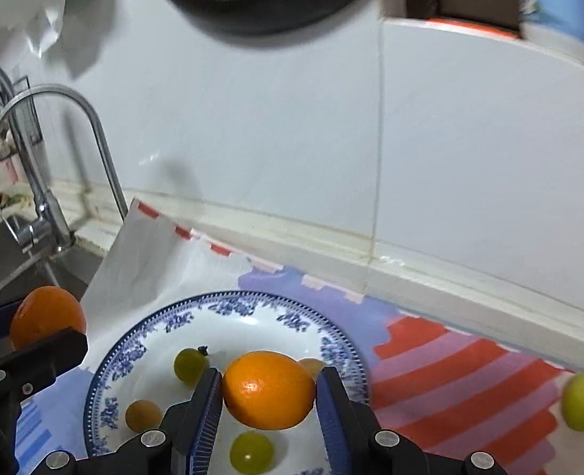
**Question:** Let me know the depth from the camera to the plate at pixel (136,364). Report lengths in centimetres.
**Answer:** 24.0cm or so.

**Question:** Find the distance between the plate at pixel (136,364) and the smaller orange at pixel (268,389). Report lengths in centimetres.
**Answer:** Around 19.1cm.

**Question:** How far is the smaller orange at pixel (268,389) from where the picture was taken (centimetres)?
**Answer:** Looks like 10.4cm.

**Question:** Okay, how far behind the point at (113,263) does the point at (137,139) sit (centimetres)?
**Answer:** Just about 8.8cm.

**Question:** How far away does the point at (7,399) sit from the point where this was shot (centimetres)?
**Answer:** 7.0cm or so.

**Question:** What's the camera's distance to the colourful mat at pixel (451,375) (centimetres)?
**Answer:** 22.6cm, roughly.

